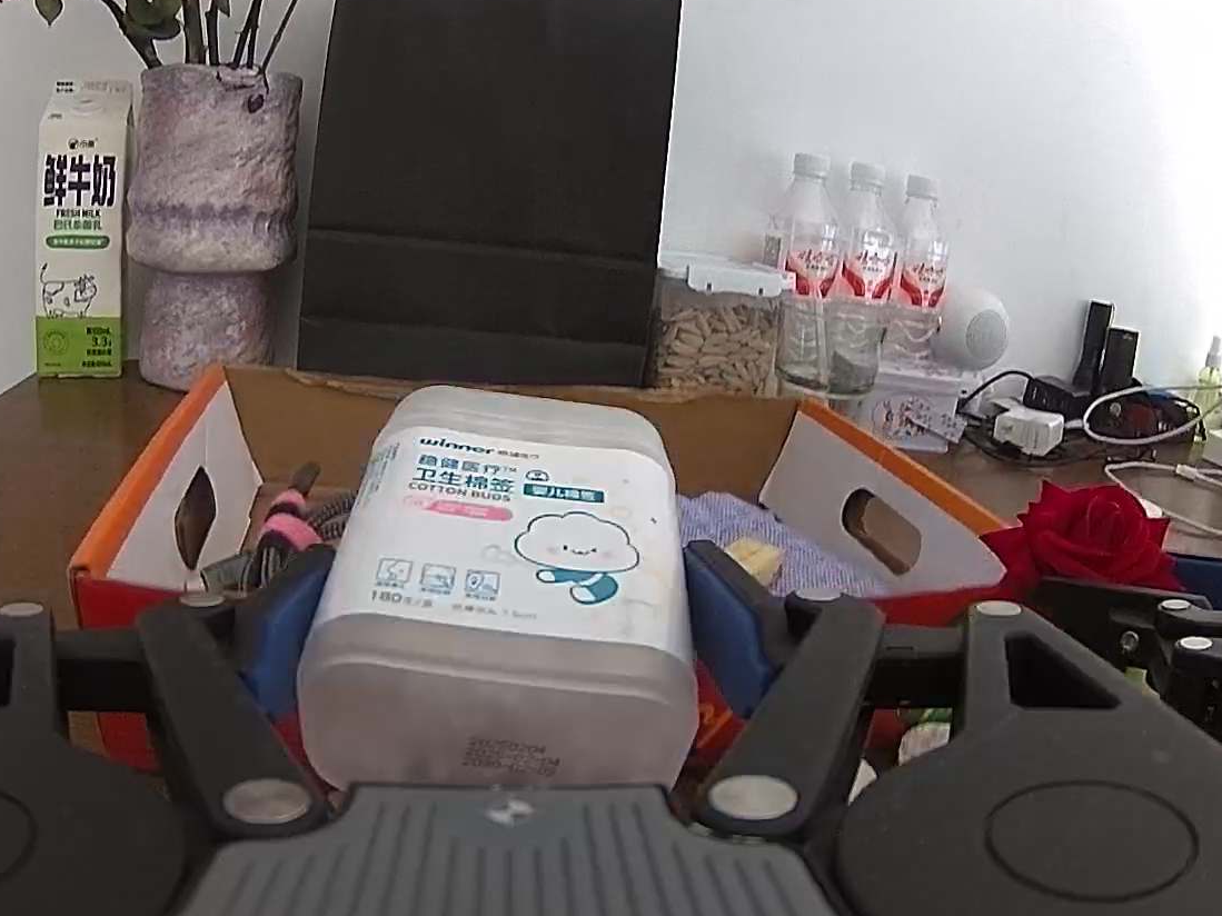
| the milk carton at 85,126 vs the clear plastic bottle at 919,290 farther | The clear plastic bottle |
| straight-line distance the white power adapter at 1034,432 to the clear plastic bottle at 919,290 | 16.8 cm |
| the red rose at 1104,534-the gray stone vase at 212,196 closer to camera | The red rose |
